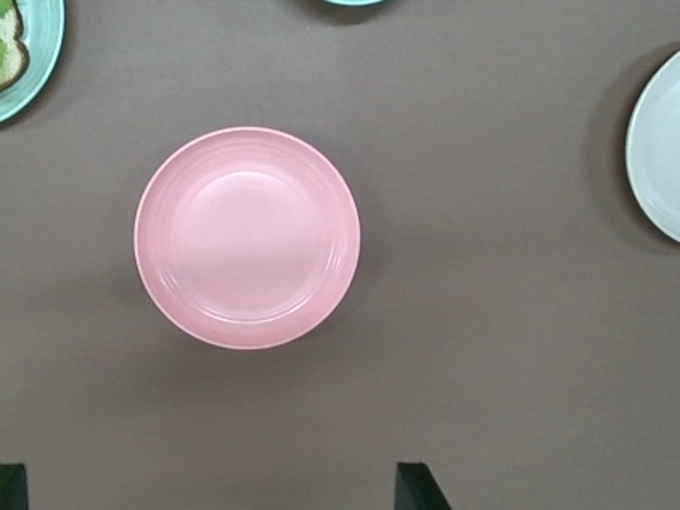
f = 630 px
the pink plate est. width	19.6 centimeters
